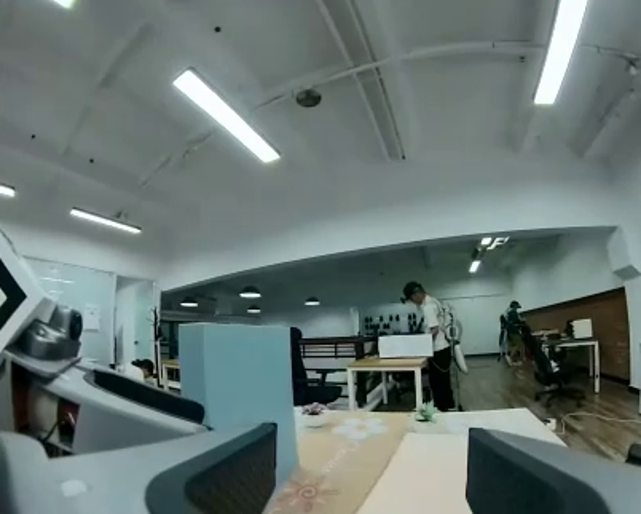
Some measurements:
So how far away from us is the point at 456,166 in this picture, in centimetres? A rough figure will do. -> The z-distance from the camera to the point at 456,166 is 272 centimetres.
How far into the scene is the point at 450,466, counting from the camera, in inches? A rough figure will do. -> The distance from the camera to the point at 450,466 is 10 inches.
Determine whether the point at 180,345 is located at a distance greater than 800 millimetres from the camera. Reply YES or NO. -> NO.
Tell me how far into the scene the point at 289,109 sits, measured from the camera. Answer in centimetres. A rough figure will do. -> The point at 289,109 sits 272 centimetres from the camera.
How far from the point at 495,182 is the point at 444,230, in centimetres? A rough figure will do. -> The distance from the point at 444,230 to the point at 495,182 is 89 centimetres.
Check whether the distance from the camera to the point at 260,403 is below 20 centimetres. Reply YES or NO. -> NO.
